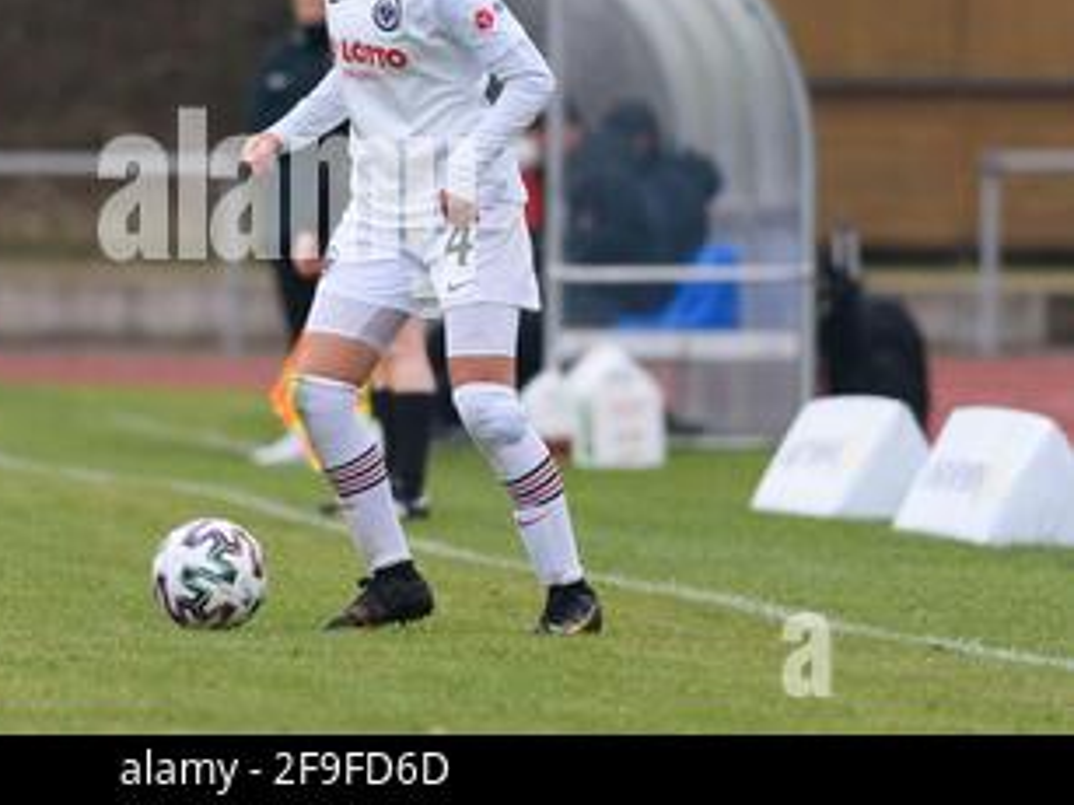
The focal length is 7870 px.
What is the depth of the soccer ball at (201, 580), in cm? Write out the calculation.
Edge pixels: (151, 573), (266, 573)
Real size ≈ 29.3 cm
Apparent size = 266 - 151 = 115 px
Distance from the camera = focal length * real size / apparent size = 7870 * 29.3 / 115 = 2005.1 cm
